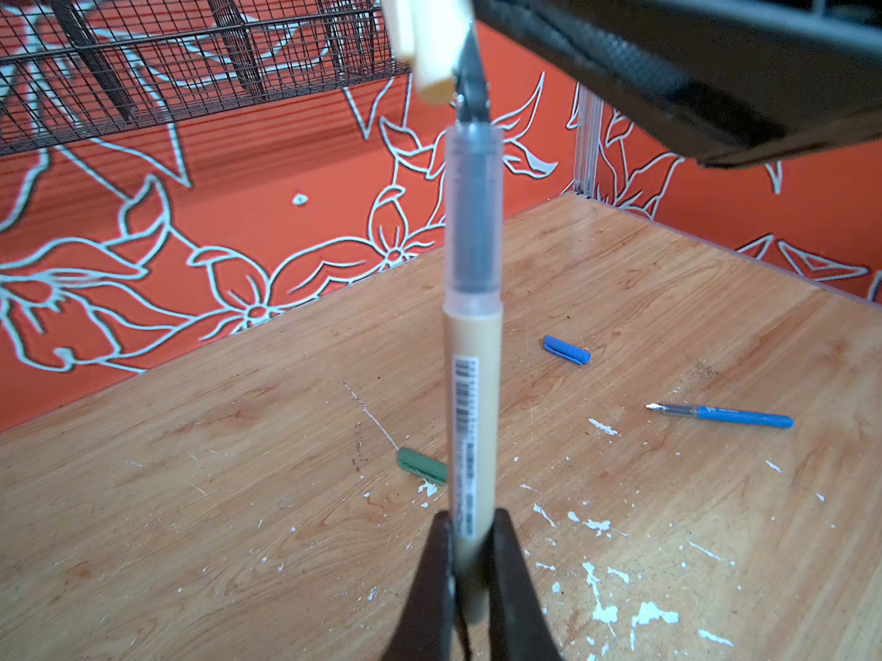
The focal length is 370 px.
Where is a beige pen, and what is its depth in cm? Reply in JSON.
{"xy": [472, 401], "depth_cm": 7.5}
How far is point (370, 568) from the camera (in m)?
0.293
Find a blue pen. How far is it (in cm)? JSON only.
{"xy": [729, 415], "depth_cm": 35.1}
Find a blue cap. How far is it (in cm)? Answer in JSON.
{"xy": [566, 350], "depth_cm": 43.2}
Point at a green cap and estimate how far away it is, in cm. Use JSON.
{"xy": [422, 466], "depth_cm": 34.4}
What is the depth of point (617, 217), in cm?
68.9
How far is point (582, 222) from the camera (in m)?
0.688
